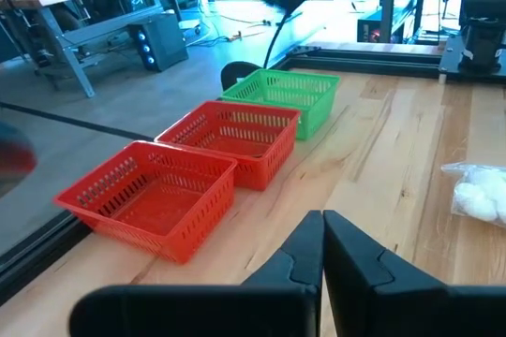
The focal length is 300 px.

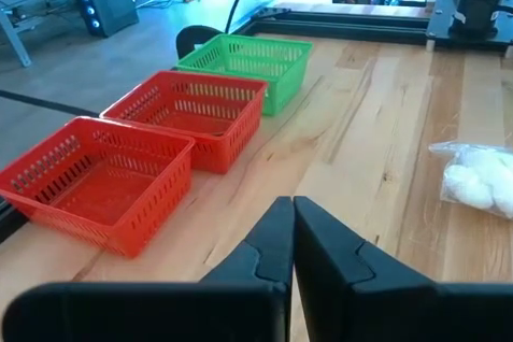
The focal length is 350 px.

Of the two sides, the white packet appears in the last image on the right.
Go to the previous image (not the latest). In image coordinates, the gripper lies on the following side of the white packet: left.
